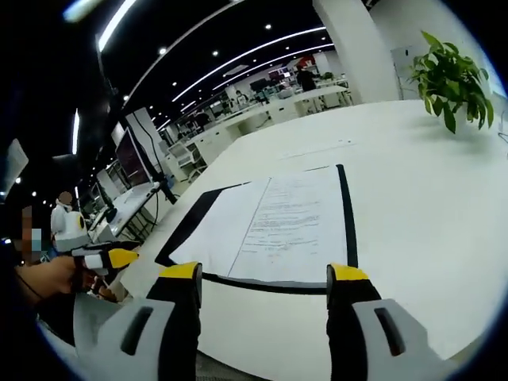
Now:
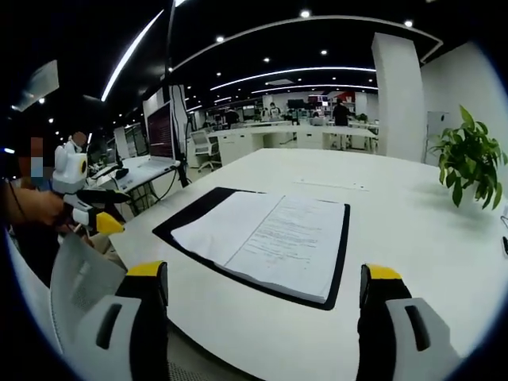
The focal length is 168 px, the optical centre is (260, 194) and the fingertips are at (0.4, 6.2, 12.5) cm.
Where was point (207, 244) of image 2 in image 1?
[206, 257]
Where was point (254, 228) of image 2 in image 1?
[248, 223]
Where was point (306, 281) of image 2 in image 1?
[317, 267]
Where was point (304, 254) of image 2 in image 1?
[308, 236]
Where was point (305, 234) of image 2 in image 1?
[304, 212]
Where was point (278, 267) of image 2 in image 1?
[283, 260]
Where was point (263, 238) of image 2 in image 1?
[260, 231]
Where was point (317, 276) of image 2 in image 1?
[329, 258]
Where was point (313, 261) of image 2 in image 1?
[320, 241]
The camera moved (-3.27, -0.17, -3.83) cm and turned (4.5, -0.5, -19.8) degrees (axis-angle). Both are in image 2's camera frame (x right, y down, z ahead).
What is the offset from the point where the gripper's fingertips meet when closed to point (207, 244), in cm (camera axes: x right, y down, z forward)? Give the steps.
In image 1: (206, 257)
Lens distortion: too large to triangulate
Estimated depth ≈ 34.4 cm
Right of the camera ≈ -11.7 cm
Down from the camera ≈ 10.9 cm
Offset = (right, down, depth) − fingertips = (-11.7, 10.9, 34.4) − (0.4, 6.2, 12.5) = (-12.1, 4.7, 21.9) cm
Between the fingers? no
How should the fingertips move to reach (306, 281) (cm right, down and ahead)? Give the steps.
In image 1: (317, 267)
Lens distortion: too large to triangulate
Estimated depth ≈ 23.2 cm
Right of the camera ≈ 7.1 cm
Down from the camera ≈ 13.7 cm
Offset = (right, down, depth) − fingertips = (7.1, 13.7, 23.2) − (0.4, 6.2, 12.5) = (6.7, 7.5, 10.7) cm
Between the fingers? no
